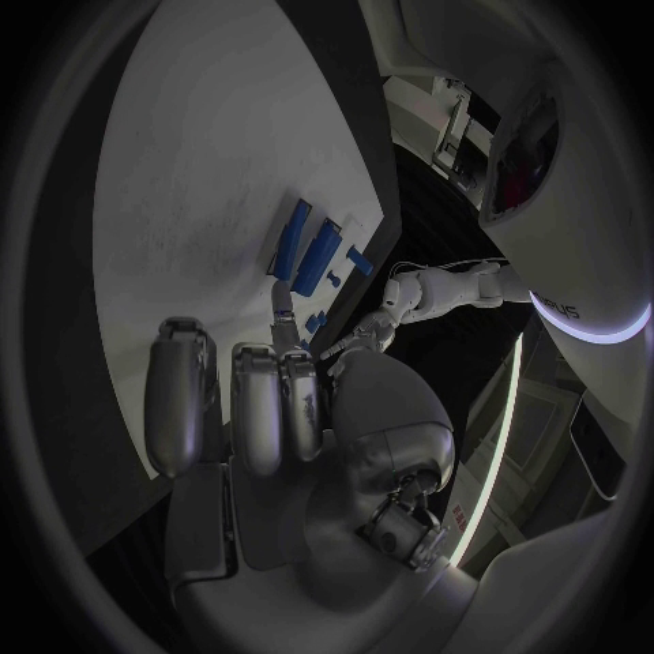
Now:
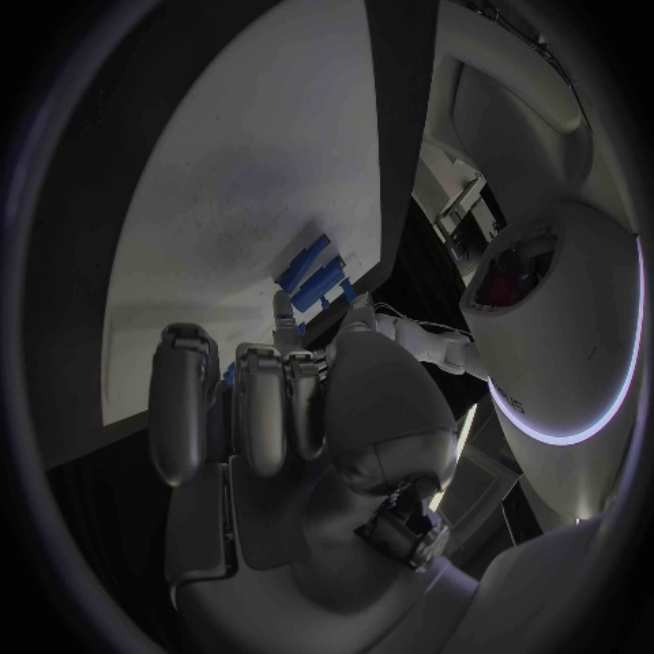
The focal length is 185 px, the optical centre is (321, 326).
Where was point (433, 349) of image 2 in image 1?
[465, 289]
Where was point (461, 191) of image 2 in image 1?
[448, 120]
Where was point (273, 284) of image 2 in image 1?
[267, 277]
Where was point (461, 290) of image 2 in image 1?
[477, 216]
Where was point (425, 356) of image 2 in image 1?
[459, 299]
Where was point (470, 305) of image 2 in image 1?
[491, 219]
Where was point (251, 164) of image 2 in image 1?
[189, 159]
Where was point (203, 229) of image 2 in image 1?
[168, 247]
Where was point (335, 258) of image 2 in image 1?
[325, 222]
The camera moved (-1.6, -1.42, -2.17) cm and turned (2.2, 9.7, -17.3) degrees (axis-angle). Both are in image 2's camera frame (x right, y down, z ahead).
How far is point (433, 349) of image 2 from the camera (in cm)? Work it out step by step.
In image 1: (465, 289)
Lens distortion: too large to triangulate
Depth by eye: about 60.8 cm
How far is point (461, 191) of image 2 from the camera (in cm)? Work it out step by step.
In image 1: (448, 120)
Lens distortion: too large to triangulate
Depth by eye: about 98.7 cm
